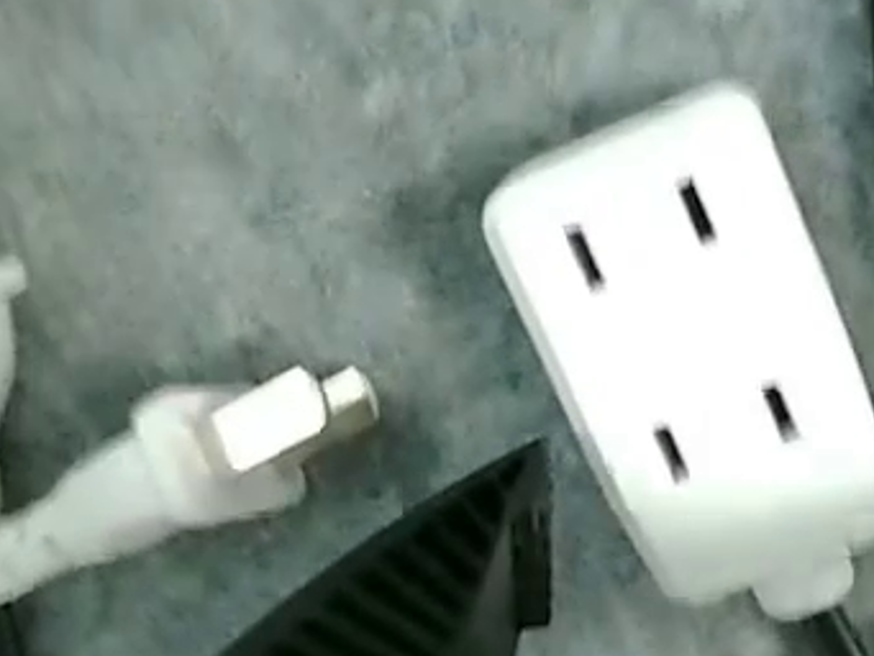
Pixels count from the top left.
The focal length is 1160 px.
Query: I'd like to know the width of the white outlet block at pixel x=698, y=336.
Result: Roughly 29 millimetres.
Query: How big is the white outlet block at pixel x=698, y=336 along its longest side?
Result: That's around 58 millimetres.
Query: So how far away from us is the white outlet block at pixel x=698, y=336 in this picture?
Result: Roughly 117 millimetres.
Query: how far is the loose white plug at pixel x=237, y=439 from the white outlet block at pixel x=698, y=336 in real life
Result: 55 millimetres or so.
